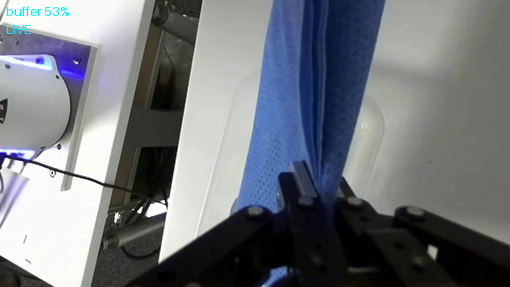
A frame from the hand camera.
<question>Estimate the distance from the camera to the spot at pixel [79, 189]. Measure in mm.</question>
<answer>604 mm</answer>
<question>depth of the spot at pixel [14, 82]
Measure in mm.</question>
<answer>525 mm</answer>
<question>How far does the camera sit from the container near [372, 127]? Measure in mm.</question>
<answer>305 mm</answer>
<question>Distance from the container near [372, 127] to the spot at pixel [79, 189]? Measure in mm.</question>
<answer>489 mm</answer>
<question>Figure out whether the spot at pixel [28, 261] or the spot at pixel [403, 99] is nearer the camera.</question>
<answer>the spot at pixel [403, 99]</answer>
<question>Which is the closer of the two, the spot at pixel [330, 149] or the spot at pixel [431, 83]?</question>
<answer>the spot at pixel [330, 149]</answer>
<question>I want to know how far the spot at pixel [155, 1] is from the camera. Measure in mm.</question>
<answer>607 mm</answer>
